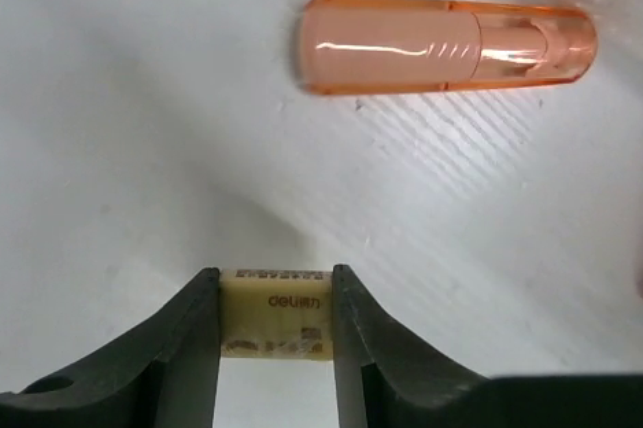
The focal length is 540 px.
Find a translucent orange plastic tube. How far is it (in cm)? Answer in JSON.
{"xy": [446, 43], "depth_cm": 14.2}
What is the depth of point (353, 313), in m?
0.106
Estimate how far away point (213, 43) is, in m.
0.150
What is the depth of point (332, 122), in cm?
15.8
